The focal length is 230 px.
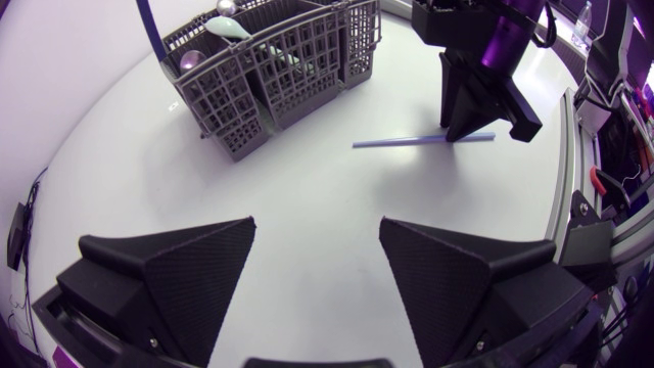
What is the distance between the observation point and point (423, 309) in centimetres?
6.3

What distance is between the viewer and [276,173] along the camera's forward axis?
0.226m

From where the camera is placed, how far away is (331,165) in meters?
0.224

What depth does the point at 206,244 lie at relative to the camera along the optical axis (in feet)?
0.217

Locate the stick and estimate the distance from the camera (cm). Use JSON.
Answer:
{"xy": [410, 140], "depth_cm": 22.9}

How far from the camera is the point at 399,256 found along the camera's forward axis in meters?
0.084

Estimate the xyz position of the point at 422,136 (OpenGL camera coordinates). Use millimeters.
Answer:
(113, 33, -230)

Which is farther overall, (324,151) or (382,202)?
(324,151)

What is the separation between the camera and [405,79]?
280mm

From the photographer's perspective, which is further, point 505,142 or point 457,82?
point 505,142

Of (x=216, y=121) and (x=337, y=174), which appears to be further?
(x=337, y=174)

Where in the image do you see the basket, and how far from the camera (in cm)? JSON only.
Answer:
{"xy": [276, 71], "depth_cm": 19.1}

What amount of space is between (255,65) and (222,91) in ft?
0.113

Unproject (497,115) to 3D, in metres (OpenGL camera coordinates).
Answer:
(0.151, 0.044, -0.148)

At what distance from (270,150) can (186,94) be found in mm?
112

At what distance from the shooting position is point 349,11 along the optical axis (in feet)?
0.600

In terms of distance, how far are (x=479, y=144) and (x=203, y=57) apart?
0.285 metres

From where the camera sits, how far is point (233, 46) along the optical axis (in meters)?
0.146

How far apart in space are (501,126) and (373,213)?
8.34 inches
